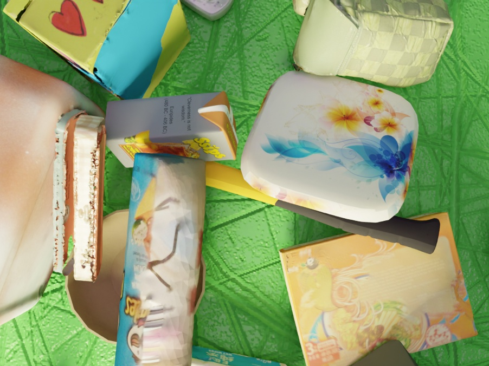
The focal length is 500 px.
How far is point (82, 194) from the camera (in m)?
0.450
